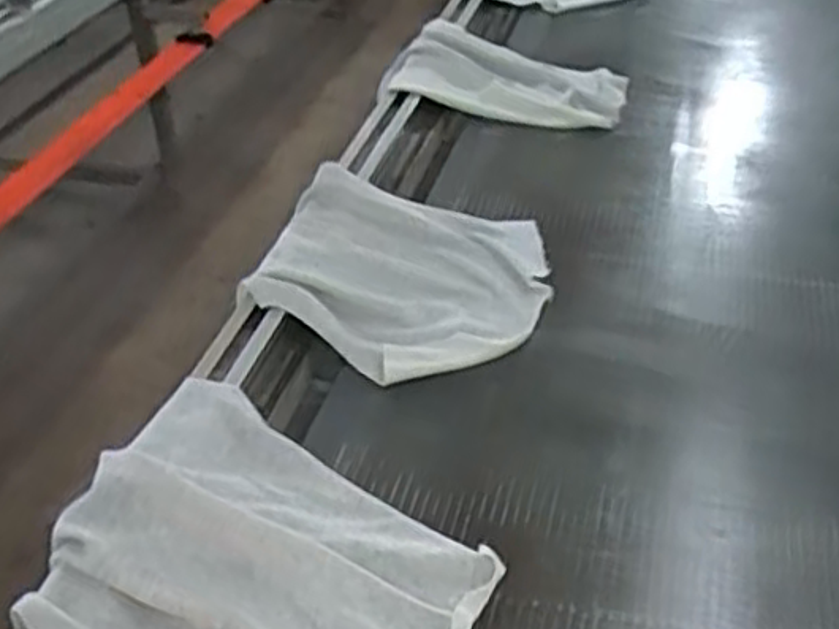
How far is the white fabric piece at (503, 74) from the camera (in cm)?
147.5
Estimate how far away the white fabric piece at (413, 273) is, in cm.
106.7
